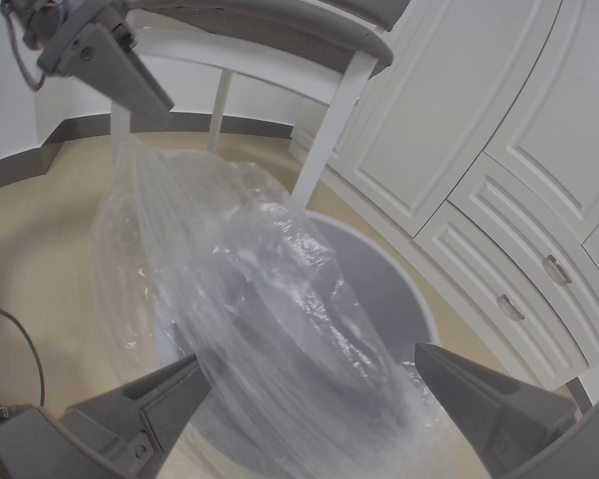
Is the spot at pixel (169, 82) farther from the camera than the spot at pixel (135, 322), or is it the other way around? Answer: spot at pixel (169, 82)
Is the spot at pixel (356, 167) farther from the camera than the spot at pixel (202, 389), or is it the other way around? Answer: spot at pixel (356, 167)
Is the spot at pixel (235, 108) farther from the camera than the spot at pixel (480, 206), or is it the other way around? Answer: spot at pixel (235, 108)
How far back from the lens is the spot at pixel (443, 369) (centimeters)? Digits only. Answer: 5.9
distance the spot at pixel (356, 167) and the spot at pixel (169, 82)
[centimeters] Digits only. Answer: 91.0
How much is the distance from the spot at pixel (202, 389) to the spot at pixel (443, 369) (centimeters)? Digits only. Answer: 9.8
